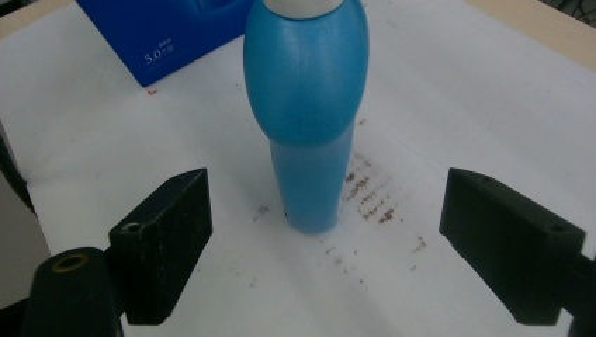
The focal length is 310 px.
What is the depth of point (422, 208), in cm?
25.0
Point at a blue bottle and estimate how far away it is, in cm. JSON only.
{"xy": [307, 34], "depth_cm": 10.8}
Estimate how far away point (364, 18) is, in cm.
12.1
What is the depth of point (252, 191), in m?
0.27
